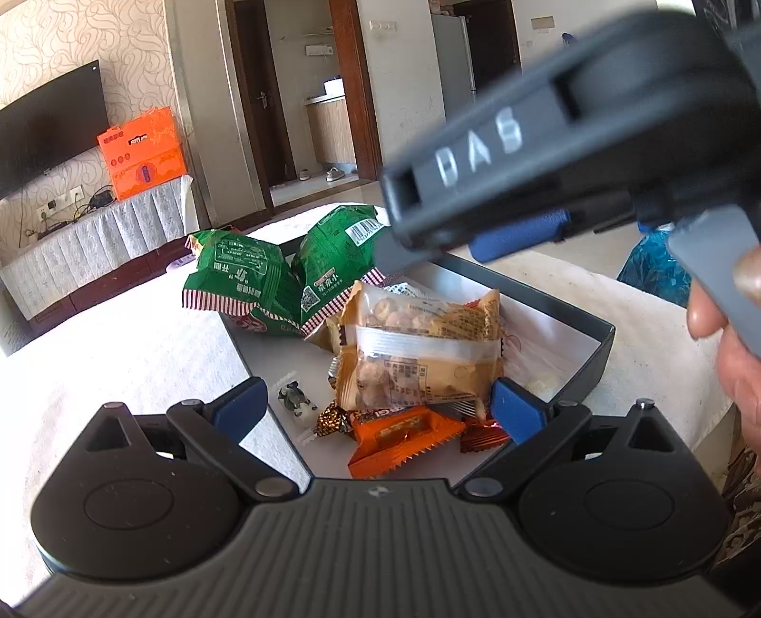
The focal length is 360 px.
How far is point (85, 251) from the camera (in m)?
1.291
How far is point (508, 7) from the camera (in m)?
2.975
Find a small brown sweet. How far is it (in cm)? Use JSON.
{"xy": [329, 419], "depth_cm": 18.1}
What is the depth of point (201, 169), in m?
1.887
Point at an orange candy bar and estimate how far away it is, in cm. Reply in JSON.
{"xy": [398, 440], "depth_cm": 15.5}
